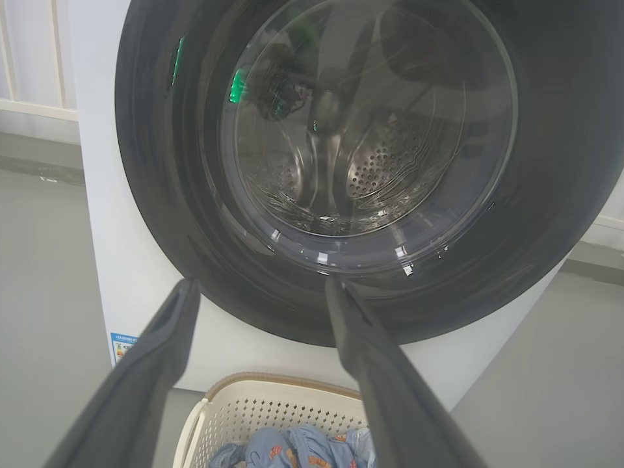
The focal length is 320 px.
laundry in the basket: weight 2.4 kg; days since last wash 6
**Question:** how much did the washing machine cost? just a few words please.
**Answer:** can't tell from the photo

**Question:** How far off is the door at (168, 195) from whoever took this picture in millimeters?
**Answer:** 331

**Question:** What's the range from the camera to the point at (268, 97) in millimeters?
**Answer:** 340

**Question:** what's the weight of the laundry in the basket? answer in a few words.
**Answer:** 2.4 kg

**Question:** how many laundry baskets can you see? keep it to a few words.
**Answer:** just one basket

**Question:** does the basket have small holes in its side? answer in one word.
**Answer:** yes

